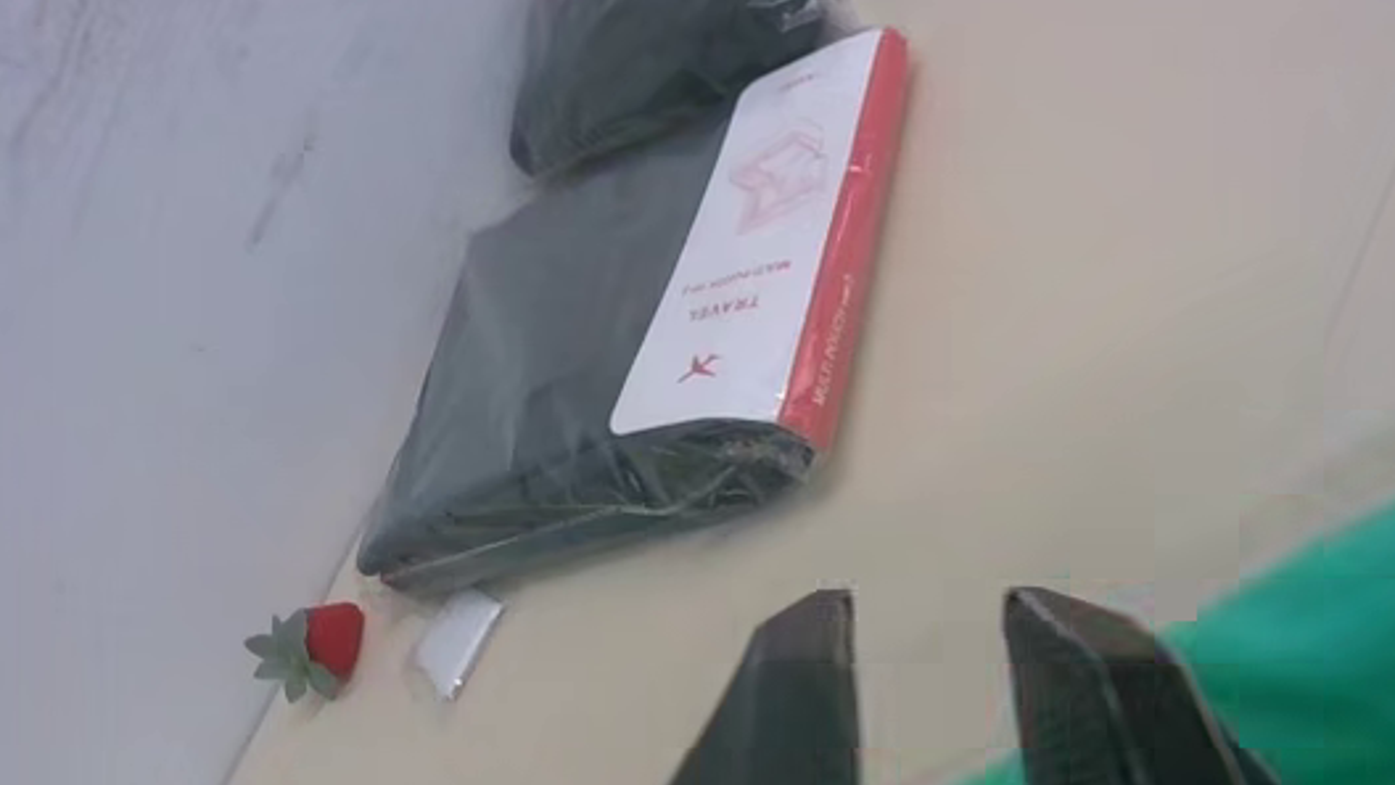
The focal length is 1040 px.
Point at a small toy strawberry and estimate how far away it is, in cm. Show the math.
Position in the image: (307, 648)
Opposite edges: (259, 666), (360, 645)
Apparent size = sqrt((360 - 259)^2 + (666 - 645)^2) = 103 px
True size: about 4.4 cm
Distance from the camera = focal length * true size / apparent size = 1040 * 4.4 / 103 = 44.4 cm
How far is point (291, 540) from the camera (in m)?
0.453
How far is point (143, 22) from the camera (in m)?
0.385
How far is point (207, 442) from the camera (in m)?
0.425
